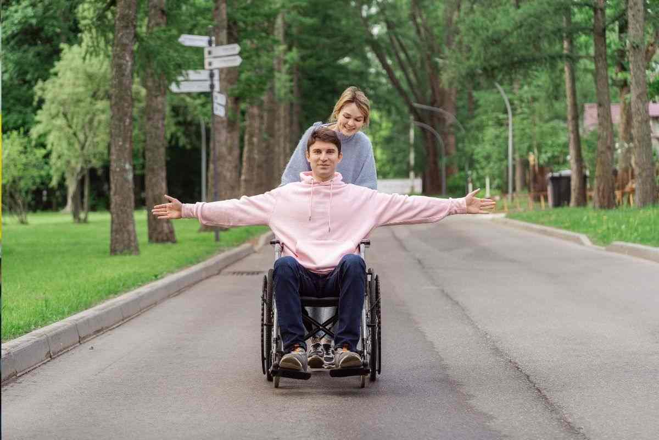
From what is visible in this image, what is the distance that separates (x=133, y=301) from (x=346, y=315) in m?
5.11

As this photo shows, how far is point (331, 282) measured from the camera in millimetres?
6457

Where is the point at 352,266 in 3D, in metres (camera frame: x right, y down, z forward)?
(0.14, 0.28, 6.32)

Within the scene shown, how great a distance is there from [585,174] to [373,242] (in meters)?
14.4

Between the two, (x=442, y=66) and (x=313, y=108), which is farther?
(x=313, y=108)

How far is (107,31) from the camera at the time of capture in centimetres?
1936

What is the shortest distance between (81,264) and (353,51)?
137 feet

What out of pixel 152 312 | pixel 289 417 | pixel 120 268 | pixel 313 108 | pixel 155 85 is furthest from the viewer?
pixel 313 108

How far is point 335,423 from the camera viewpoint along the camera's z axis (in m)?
5.48

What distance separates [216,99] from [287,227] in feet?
50.5

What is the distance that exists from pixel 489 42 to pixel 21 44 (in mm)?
18320

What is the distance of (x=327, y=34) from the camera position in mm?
55125

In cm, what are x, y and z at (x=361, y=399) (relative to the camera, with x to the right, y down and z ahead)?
(19, 104, 615)

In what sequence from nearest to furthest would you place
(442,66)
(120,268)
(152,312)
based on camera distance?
(152,312), (120,268), (442,66)

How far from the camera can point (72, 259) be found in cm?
1731

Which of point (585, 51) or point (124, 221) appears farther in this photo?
point (585, 51)

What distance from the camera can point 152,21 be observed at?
68.0 feet

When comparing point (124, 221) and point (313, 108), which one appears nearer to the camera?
point (124, 221)

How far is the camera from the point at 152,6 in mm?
20641

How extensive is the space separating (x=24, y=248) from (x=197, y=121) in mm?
36114

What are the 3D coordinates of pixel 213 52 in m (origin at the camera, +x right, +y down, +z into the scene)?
(-2.30, -3.33, 21.17)

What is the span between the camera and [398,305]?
11.3m

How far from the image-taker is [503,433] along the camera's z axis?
5219mm
